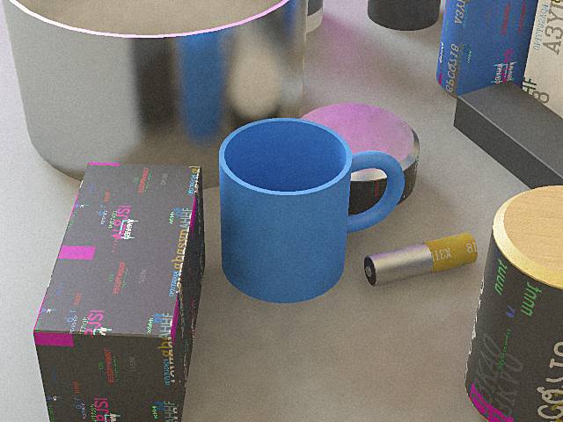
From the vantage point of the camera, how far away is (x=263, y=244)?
21.82 inches

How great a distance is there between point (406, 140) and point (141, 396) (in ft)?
0.840

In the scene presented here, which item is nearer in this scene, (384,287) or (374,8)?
(384,287)

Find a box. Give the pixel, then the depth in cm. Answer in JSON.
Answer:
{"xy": [124, 296], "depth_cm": 47.8}

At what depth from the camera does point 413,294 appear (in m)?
0.587

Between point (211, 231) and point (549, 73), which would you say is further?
point (549, 73)

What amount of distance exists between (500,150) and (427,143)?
52mm

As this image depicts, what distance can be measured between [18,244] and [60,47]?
0.396 feet

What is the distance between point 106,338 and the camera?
460mm

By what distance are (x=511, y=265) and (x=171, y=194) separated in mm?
186

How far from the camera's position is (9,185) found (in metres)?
0.660

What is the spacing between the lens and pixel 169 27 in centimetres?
79.4

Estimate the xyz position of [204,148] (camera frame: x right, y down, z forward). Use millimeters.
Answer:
(-48, -39, 640)

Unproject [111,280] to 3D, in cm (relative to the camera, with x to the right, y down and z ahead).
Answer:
(-8.1, 3.3, 48.7)

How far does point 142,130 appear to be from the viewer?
62.4cm

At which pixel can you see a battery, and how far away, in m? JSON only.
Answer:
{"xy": [420, 259], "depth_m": 0.587}

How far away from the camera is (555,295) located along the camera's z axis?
441 millimetres

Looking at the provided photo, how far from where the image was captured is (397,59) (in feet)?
2.610

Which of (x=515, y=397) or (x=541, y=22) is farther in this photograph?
(x=541, y=22)
